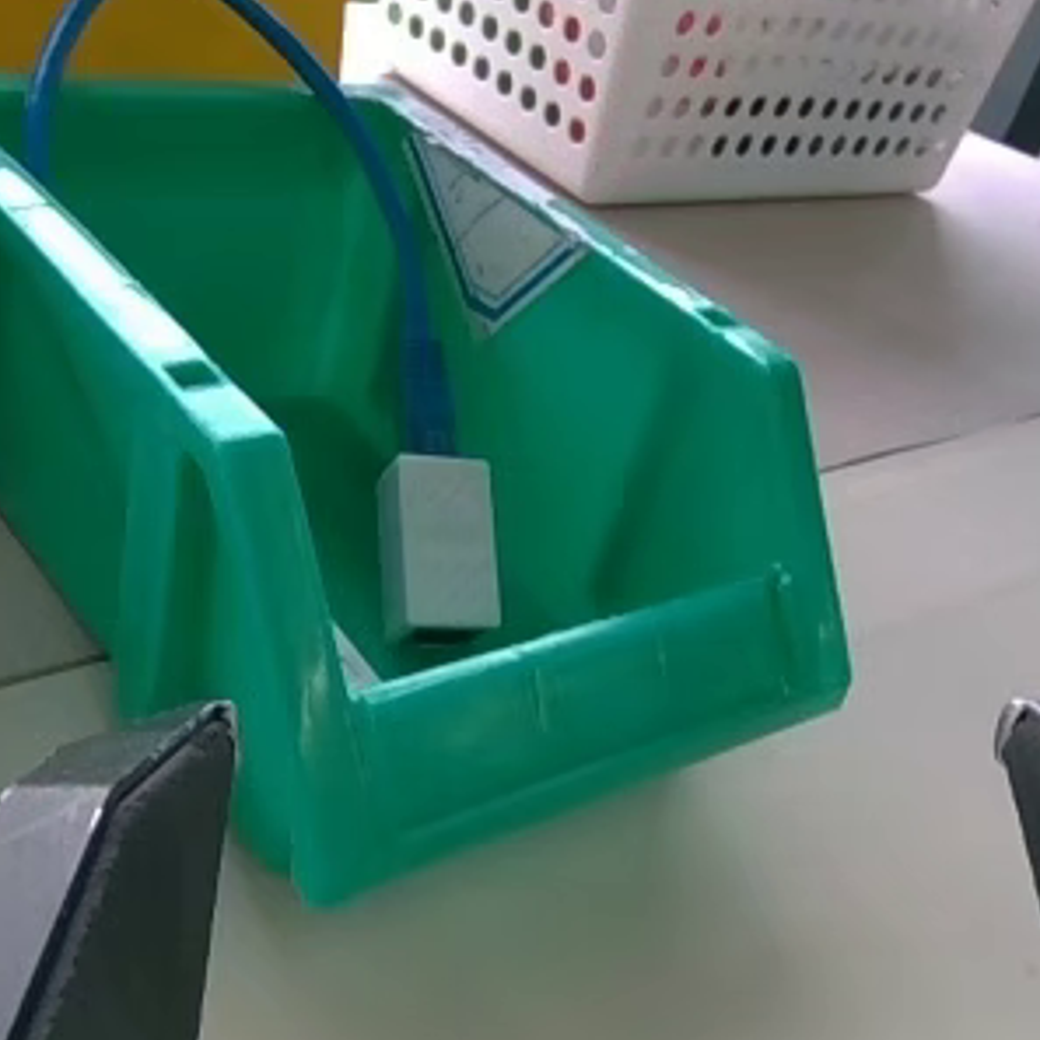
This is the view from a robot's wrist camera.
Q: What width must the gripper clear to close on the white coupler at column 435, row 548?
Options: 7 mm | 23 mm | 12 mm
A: 23 mm
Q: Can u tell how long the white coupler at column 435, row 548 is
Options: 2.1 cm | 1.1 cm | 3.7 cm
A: 3.7 cm
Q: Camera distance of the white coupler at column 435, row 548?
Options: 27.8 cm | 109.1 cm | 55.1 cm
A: 27.8 cm
